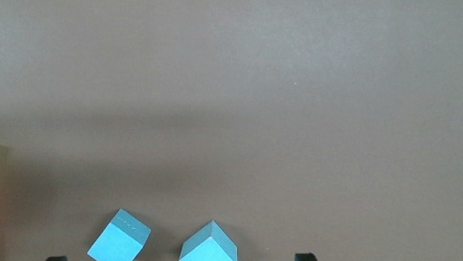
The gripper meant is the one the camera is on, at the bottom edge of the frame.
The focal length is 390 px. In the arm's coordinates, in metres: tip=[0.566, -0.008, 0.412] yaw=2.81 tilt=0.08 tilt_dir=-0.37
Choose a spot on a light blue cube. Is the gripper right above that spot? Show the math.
Light blue cube: at (123, 237)
Spot straight below the gripper: (220, 128)
Error right in the picture ≈ -0.137 m
Error up in the picture ≈ -0.149 m
Picture right, in the arm's axes = (cos(yaw), sin(yaw)) = (cos(2.81), sin(2.81)) = (-0.946, 0.326)
Picture up, in the arm's axes = (-sin(yaw), cos(yaw)) = (-0.326, -0.946)
Move = error right × picture right + error up × picture up = -0.137 × (-0.946, 0.326) + (-0.149) × (-0.326, -0.946) = (0.178, 0.096) m
New position = tip + move = (0.566, -0.008) + (0.178, 0.096) = (0.744, 0.088) m
Distance to move = √(0.178² + 0.096²) = 0.202 m
Lined up (within 0.02 m)? 0.202 ≥ 0.02, so no
